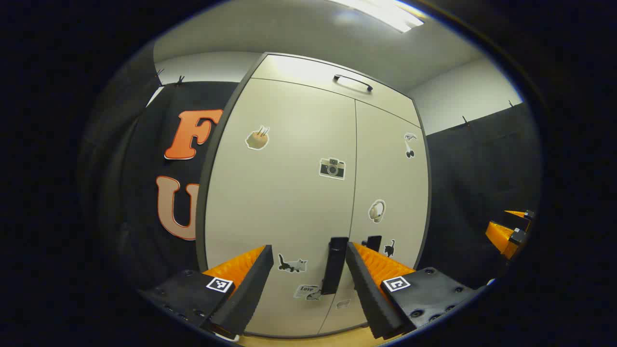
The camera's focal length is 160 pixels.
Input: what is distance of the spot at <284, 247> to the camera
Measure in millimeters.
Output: around 226 millimeters
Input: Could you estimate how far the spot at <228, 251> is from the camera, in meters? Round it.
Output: around 0.20 meters
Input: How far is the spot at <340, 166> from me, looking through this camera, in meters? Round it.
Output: around 0.28 meters
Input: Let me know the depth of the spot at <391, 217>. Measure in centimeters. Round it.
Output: around 29 centimeters
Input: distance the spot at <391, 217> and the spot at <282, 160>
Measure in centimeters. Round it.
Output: around 26 centimeters
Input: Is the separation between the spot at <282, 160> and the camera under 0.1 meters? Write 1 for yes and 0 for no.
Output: 0
